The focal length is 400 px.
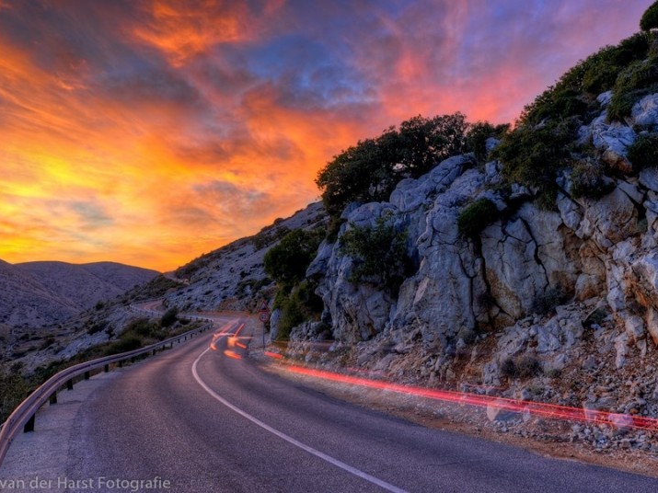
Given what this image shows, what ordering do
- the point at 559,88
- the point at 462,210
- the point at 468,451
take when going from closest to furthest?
the point at 468,451, the point at 462,210, the point at 559,88

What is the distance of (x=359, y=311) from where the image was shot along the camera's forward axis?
20.2 m

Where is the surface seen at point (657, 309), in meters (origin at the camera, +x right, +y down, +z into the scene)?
(8.09, 1.55, 9.90)

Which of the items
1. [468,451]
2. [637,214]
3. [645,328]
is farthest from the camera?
[637,214]

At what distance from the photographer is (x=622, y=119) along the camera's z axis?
1441 cm

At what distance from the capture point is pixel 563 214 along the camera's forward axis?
13924 millimetres

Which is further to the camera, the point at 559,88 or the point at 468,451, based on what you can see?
the point at 559,88

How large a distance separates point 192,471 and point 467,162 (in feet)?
70.3

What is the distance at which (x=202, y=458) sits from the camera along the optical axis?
23.6 feet

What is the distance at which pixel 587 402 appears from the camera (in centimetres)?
937

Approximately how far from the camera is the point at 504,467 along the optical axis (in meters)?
6.93

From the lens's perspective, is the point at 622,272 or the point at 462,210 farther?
the point at 462,210

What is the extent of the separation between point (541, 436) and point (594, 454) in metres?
1.21

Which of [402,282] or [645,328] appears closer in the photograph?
[645,328]

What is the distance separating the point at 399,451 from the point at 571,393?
16.8 feet

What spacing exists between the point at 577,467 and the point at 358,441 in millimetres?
3962

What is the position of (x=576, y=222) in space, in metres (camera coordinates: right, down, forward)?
(8.34, -0.82, 13.49)

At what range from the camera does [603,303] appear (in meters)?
12.0

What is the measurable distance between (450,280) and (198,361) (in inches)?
653

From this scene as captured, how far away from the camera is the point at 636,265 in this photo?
10571mm

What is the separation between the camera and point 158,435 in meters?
8.65

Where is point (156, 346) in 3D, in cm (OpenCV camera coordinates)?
(-1357, 787, 3104)

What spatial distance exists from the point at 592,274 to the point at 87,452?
14539 millimetres
